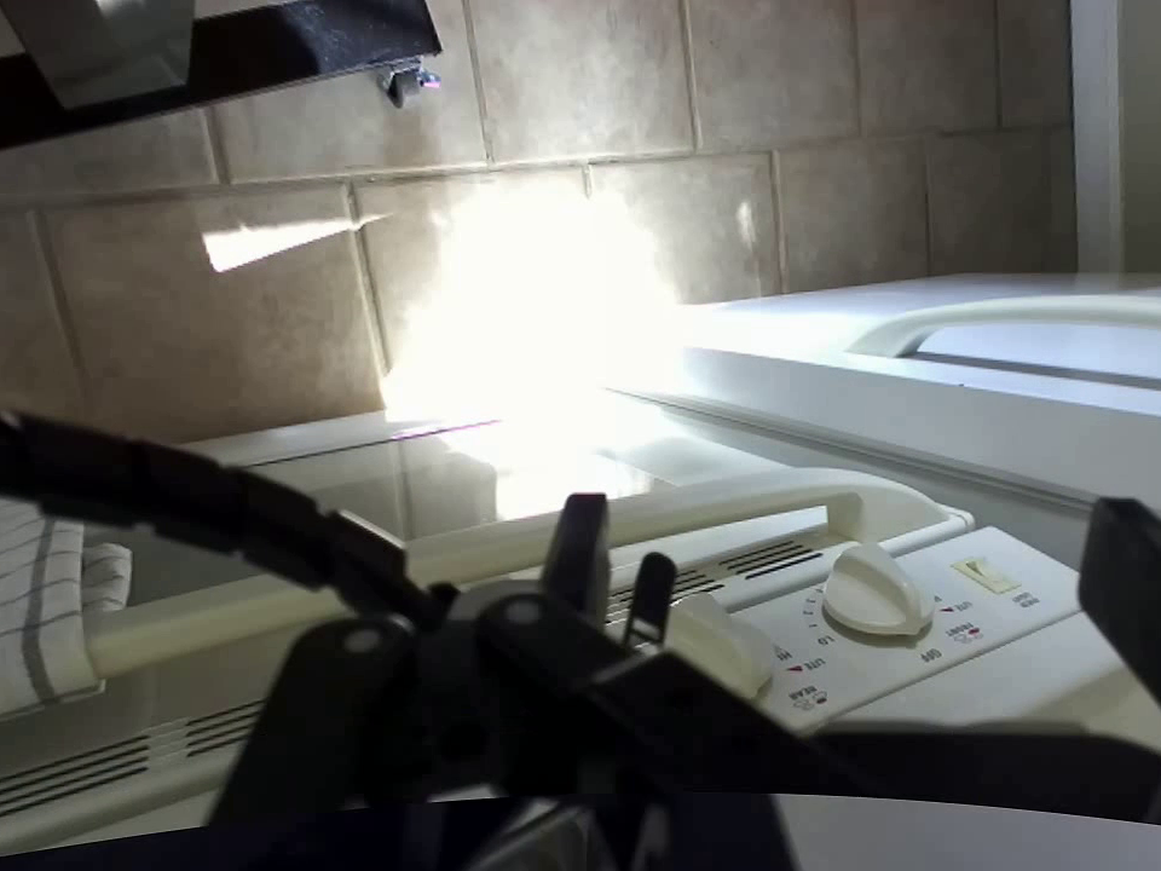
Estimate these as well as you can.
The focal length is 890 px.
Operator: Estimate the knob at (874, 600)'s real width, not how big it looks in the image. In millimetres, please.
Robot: 48 millimeters.
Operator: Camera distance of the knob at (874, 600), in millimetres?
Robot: 396 millimeters.
